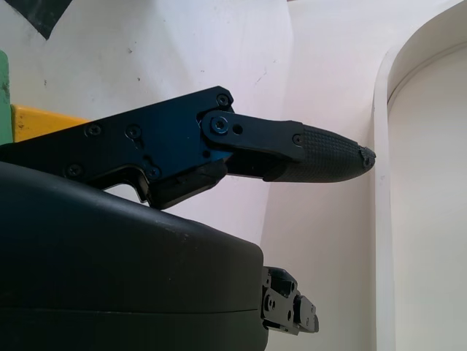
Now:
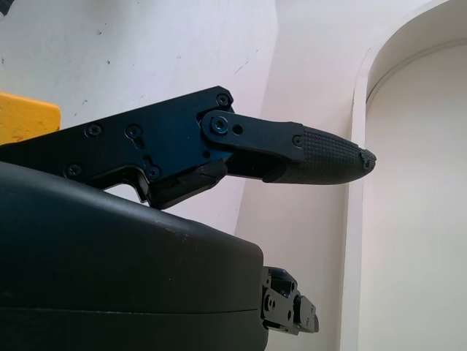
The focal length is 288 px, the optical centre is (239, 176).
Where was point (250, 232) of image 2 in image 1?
[274, 242]
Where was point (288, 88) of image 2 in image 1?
[306, 95]
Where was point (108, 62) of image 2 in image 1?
[138, 79]
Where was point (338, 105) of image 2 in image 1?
[357, 110]
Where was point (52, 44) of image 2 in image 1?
[88, 65]
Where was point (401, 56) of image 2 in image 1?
[421, 57]
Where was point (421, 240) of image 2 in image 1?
[455, 245]
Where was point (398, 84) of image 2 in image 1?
[418, 86]
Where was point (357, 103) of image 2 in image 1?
[378, 107]
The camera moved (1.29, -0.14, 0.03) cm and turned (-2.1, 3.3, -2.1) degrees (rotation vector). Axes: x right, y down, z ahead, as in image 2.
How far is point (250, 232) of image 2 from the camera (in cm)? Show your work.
Match in image 1: (274, 242)
Lens distortion: small
With the camera's turn undone = (274, 242) rotated by (2.1, -3.3, 2.1) degrees = (255, 232)
Parallax in x = 255 - 250 = 5 px, too small to triangulate
Depth ≈ 72.9 cm
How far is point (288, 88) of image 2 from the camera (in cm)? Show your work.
Match in image 1: (306, 95)
Lens distortion: small
With the camera's turn undone = (306, 95) rotated by (2.1, -3.3, 2.1) degrees = (292, 87)
Parallax in x = 292 - 288 = 4 px, too small to triangulate
Depth ≈ 87.5 cm
